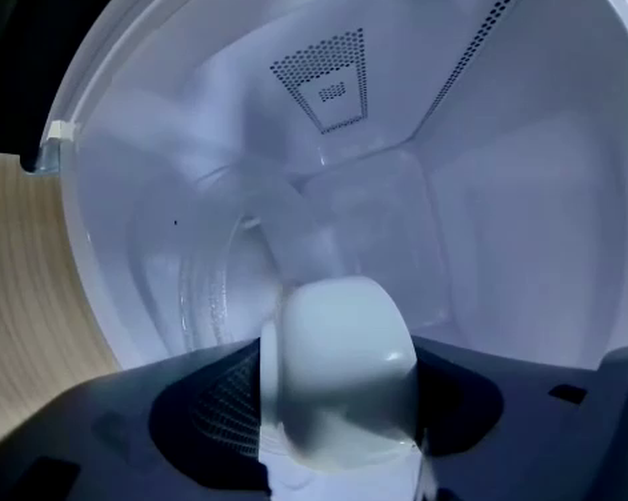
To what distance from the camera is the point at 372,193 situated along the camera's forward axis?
263 millimetres

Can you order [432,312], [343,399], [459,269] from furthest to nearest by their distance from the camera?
[432,312] > [459,269] > [343,399]

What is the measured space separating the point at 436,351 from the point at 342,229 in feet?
0.751

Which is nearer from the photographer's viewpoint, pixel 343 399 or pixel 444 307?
pixel 343 399

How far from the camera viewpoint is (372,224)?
27.5cm

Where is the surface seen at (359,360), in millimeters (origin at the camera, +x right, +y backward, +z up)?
(16, -68, -41)

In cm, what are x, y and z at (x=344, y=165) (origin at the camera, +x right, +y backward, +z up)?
(4.0, -25.3, 11.4)

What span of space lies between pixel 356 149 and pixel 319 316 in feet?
0.673

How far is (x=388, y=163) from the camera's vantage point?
0.244 metres

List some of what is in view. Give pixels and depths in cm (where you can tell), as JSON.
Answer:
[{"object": "white bowl", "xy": [339, 367], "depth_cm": 6.9}, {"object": "glass turntable", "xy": [204, 287]}]

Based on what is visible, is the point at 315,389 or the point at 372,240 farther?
the point at 372,240

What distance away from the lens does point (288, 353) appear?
0.076 m

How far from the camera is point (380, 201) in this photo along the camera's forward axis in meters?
0.264

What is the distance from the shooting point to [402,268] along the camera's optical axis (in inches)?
10.87

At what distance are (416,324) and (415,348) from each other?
24.8cm

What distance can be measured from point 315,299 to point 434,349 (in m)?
0.052

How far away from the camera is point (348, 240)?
0.938ft

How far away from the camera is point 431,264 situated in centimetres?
25.9
